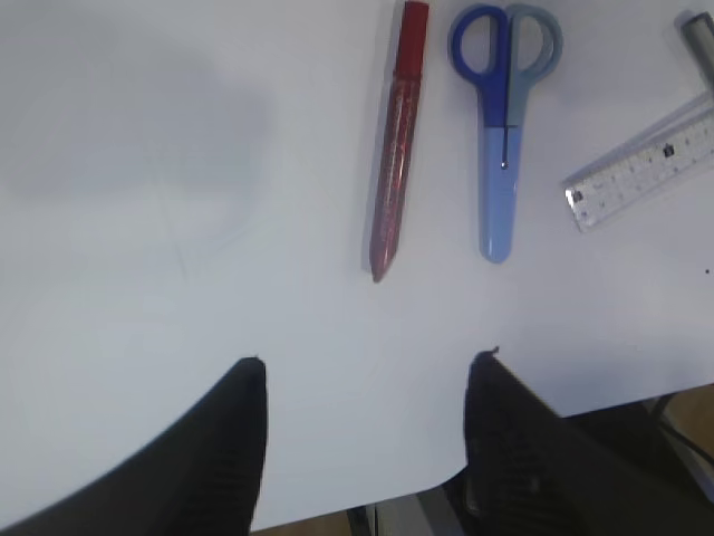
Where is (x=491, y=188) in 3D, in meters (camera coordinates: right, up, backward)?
(0.067, 0.031, -0.276)

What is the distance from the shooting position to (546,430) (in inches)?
3.41

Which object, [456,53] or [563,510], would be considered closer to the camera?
[563,510]

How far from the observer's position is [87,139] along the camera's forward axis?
0.255 m

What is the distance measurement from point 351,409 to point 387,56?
182 mm

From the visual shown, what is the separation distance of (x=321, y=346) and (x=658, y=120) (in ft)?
0.691

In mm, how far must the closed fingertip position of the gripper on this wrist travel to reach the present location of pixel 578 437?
47

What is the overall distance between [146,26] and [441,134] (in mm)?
145

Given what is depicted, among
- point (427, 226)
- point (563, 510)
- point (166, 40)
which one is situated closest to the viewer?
point (563, 510)

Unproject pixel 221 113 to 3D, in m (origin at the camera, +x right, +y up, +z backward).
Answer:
(-0.064, 0.064, -0.259)

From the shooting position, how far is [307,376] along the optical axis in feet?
0.949

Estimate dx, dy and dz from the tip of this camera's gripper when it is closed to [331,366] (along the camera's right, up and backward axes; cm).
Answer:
(-1.6, -3.0, -16.9)

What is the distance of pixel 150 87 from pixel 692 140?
0.879 ft

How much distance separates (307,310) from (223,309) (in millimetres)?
42

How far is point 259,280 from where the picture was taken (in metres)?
0.276

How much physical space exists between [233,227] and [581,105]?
0.608 ft

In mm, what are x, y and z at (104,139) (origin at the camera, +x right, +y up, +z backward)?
(-117, 51, -256)

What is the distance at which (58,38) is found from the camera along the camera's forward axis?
246 millimetres

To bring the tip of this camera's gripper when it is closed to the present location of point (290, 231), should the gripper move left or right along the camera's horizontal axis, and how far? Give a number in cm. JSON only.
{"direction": "left", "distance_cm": 3.6}

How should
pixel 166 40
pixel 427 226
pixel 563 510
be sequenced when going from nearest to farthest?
pixel 563 510, pixel 166 40, pixel 427 226

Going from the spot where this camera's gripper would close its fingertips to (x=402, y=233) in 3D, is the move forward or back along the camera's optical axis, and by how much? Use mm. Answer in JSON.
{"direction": "forward", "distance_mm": 161}

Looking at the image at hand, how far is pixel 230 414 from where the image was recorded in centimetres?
9.2

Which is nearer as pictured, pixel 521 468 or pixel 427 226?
pixel 521 468

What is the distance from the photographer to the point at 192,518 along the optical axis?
73 mm

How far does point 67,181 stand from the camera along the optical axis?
258 millimetres

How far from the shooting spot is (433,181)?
0.278 meters
